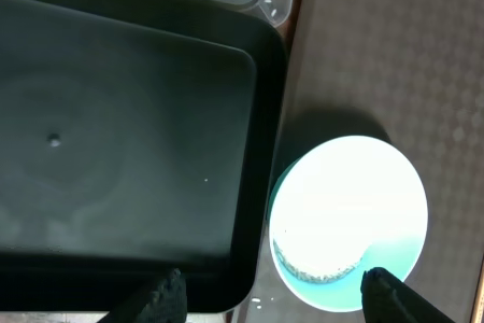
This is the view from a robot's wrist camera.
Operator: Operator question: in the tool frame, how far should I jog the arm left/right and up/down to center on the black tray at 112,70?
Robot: 104 mm left; 26 mm up.
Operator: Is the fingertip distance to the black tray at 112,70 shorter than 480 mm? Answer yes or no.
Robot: Yes.
